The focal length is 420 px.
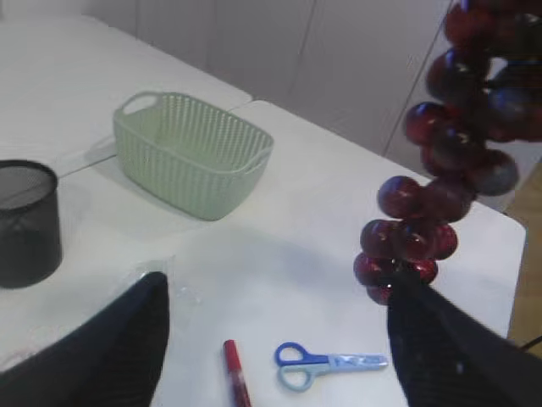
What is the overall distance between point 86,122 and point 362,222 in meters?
0.484

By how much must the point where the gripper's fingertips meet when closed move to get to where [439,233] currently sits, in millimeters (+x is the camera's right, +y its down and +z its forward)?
(74, -12, 70)

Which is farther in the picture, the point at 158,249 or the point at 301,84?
the point at 301,84

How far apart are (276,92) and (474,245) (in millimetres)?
941

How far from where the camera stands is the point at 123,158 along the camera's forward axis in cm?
58.3

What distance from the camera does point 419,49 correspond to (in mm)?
1115

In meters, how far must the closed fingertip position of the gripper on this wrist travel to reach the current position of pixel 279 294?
0.385

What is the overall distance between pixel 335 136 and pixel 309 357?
1.773 feet

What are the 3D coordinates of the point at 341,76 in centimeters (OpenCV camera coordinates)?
(21.3, -34.4, 126.7)

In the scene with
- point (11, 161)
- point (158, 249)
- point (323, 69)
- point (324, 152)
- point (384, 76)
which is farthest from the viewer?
point (323, 69)

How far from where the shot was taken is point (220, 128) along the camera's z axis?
65.1cm

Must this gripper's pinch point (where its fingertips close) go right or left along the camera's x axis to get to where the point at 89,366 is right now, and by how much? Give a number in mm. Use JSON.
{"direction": "left", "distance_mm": 34}

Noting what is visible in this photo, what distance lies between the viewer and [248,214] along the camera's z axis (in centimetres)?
60.3

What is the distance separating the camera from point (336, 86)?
50.90 inches

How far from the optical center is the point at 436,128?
0.188 m

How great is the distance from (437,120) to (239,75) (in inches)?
55.74

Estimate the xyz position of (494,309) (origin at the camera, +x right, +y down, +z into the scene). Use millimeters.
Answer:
(296, 158, 556)

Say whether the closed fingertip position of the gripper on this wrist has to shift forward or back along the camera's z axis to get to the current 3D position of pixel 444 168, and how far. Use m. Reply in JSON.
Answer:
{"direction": "forward", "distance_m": 0.069}

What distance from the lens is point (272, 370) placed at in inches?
16.36

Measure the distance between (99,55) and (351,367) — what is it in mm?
839

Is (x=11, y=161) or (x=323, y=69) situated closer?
(x=11, y=161)

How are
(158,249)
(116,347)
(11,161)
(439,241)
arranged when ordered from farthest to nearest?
(158,249) → (11,161) → (439,241) → (116,347)

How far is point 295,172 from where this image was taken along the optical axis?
0.724 meters

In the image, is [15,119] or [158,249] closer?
[158,249]

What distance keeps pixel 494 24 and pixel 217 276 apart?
404 millimetres

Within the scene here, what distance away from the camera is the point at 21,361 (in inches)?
14.63

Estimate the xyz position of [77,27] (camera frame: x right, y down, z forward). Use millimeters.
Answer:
(-477, -399, 1035)
